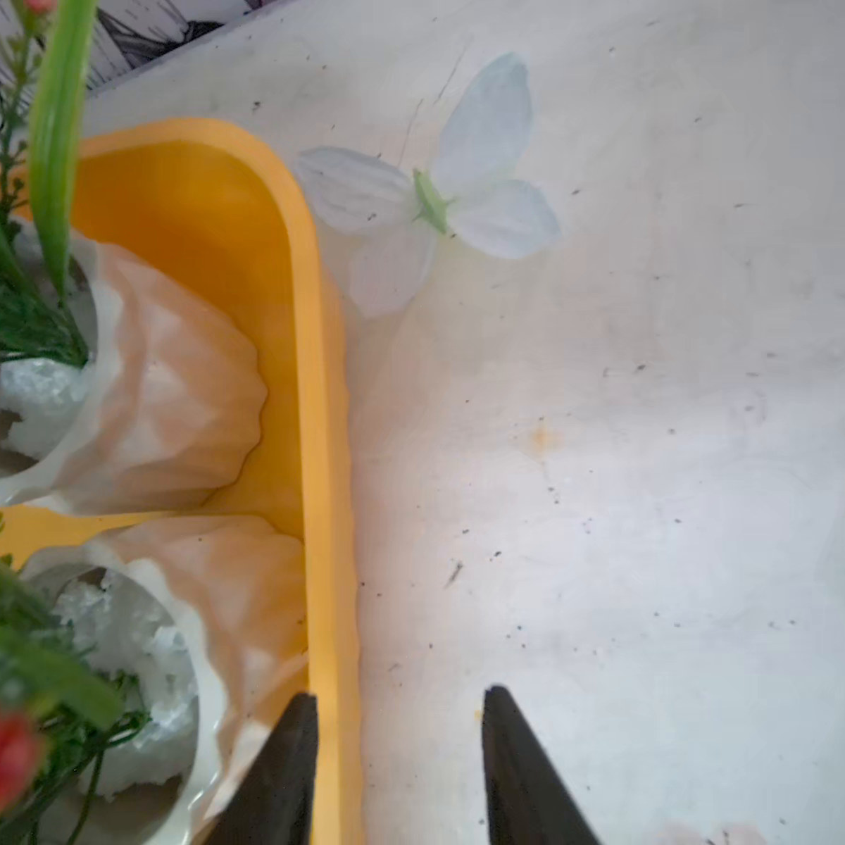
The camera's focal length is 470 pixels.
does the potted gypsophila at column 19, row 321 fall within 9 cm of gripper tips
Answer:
no
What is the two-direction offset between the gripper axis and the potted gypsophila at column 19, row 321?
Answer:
left: 9.9 cm, up: 5.9 cm
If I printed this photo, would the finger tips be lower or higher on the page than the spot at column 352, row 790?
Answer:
higher
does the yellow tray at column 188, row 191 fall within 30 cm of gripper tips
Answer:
yes
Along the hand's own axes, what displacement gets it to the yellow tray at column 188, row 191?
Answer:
left: 7.3 cm, up: 8.7 cm, forward: 12.0 cm
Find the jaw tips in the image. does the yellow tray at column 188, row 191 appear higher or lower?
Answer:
higher
